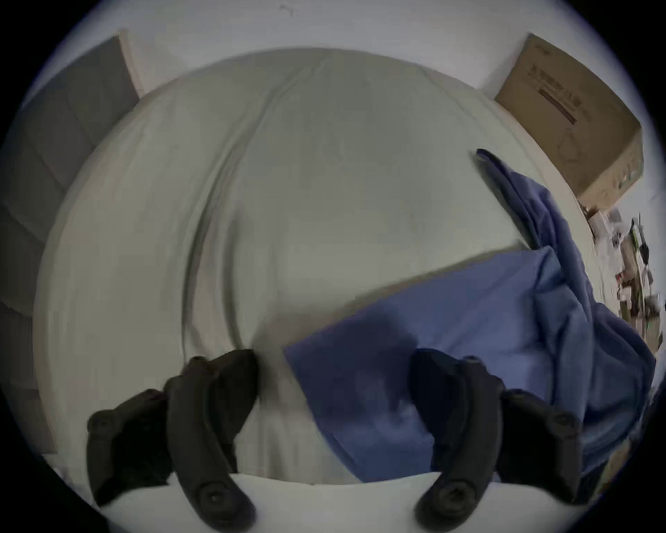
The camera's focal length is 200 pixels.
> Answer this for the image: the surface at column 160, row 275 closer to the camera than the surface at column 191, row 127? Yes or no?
yes
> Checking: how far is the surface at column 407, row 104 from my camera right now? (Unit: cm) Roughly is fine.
14 cm
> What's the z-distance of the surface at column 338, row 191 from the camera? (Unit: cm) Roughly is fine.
10 cm
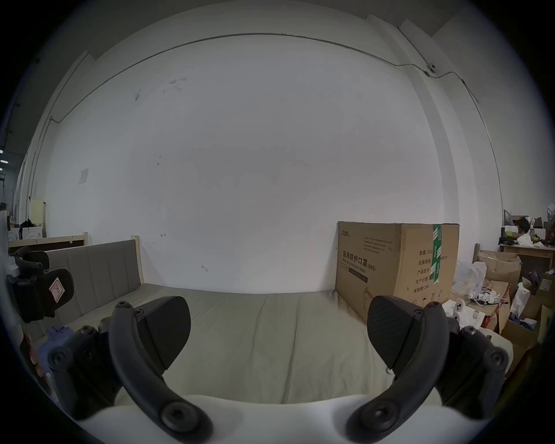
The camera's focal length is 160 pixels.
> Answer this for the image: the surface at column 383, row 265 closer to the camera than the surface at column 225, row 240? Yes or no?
yes
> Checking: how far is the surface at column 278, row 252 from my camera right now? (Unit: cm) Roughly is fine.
108 cm
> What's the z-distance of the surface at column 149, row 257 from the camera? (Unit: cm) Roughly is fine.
102 cm
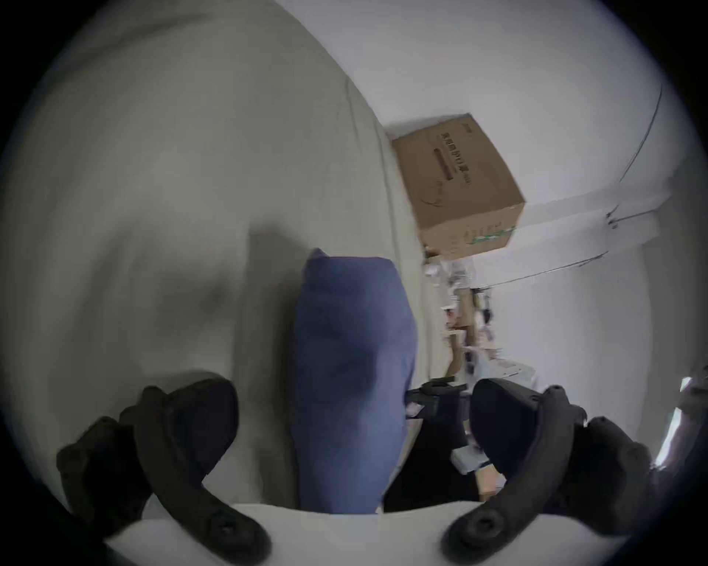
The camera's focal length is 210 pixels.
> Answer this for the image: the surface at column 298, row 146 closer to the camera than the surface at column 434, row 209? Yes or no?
yes
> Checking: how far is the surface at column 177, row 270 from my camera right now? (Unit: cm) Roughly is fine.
6 cm
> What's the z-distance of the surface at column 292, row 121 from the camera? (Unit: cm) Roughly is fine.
15 cm
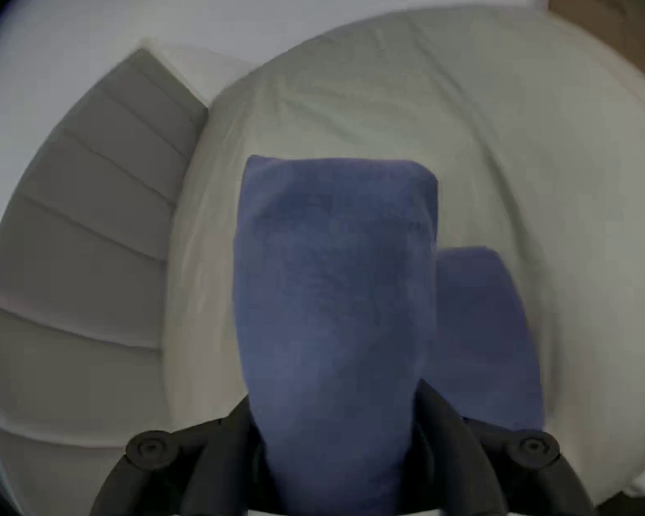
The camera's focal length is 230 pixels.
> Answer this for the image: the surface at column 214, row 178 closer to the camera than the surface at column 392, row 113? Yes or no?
no
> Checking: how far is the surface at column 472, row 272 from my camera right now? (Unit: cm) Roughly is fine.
18 cm
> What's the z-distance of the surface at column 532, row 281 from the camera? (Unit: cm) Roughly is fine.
15 cm
